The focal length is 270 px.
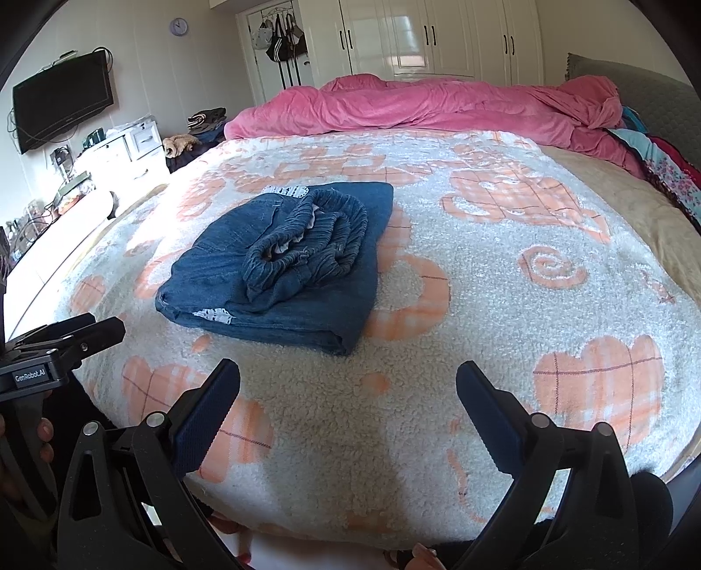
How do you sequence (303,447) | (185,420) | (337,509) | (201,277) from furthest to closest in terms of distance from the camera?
(201,277)
(303,447)
(337,509)
(185,420)

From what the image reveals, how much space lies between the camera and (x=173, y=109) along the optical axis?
1.535 meters

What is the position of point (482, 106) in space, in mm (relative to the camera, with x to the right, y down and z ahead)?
(418, -569, 621)

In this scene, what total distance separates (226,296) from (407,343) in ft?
0.414

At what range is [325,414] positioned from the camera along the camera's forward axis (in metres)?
0.144

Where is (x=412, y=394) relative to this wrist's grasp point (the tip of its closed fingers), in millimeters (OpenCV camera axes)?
(36, 25, 14)

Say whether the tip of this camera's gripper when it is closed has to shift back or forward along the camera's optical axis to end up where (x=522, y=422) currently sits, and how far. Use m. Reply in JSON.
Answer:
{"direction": "back", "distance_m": 0.068}

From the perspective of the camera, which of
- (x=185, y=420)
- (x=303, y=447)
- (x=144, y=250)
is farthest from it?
(x=144, y=250)

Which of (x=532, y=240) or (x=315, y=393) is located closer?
(x=315, y=393)

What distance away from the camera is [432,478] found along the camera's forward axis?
0.359ft

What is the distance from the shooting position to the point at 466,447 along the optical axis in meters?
0.116

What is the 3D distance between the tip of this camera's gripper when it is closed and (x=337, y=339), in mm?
35

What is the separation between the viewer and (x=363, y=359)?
0.166 metres

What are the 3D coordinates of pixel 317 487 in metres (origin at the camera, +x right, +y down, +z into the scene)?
(-0.017, 0.108, 0.116)

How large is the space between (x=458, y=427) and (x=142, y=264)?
1.374 ft

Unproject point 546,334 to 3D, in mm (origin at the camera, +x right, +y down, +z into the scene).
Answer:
(137, 32, 147)

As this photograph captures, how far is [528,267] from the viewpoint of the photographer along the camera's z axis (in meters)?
0.202

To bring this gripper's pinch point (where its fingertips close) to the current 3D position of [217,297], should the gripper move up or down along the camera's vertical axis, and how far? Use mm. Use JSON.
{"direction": "up", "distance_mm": 31}

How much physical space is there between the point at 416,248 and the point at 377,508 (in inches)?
8.37

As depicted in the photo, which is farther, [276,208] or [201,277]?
[276,208]

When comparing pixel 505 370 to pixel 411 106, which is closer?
pixel 505 370

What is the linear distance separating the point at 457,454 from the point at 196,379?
183mm

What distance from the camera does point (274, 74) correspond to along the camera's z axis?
246.7 centimetres

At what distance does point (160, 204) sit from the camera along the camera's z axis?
1.609 ft

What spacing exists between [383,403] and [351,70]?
9.328 feet

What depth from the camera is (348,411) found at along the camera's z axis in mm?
143

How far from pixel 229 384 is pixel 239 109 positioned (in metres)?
3.434
